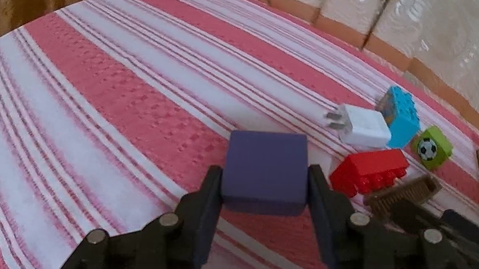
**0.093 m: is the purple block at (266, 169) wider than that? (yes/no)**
no

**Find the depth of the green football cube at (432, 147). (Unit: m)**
0.232 m

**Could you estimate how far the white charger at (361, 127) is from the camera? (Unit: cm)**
21.0 cm

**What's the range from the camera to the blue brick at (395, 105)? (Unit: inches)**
9.2 in

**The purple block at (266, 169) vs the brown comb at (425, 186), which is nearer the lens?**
the purple block

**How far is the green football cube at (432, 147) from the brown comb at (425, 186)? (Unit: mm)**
64 mm

